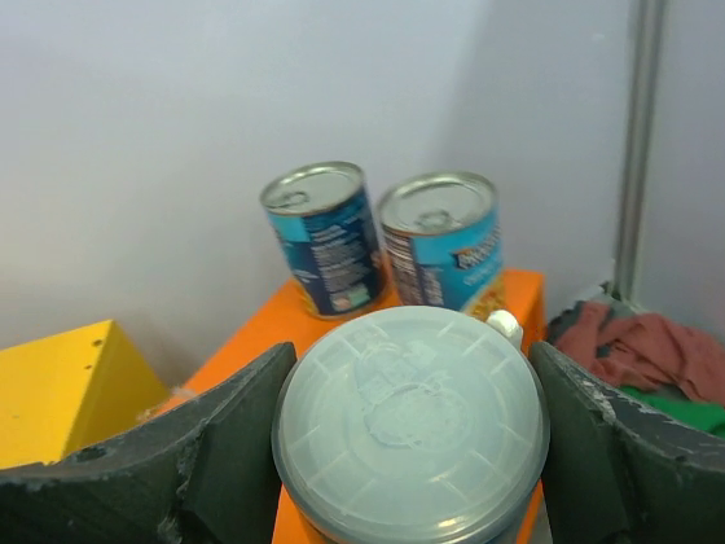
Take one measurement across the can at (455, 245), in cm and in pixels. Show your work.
Actual size ≈ 7.9 cm
Endpoints: (388, 252), (499, 241)
Apparent size = √((499 - 388)² + (252 - 241)²) = 112 px
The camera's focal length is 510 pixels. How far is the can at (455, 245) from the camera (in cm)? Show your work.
Distance = focal length × actual size / apparent size = 510 × 7.9 / 112 = 36.0 cm
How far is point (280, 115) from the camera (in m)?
0.527
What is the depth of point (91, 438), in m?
0.412
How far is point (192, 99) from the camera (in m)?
0.485
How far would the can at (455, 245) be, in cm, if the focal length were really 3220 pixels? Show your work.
Distance = focal length × actual size / apparent size = 3220 × 7.9 / 112 = 227.1 cm
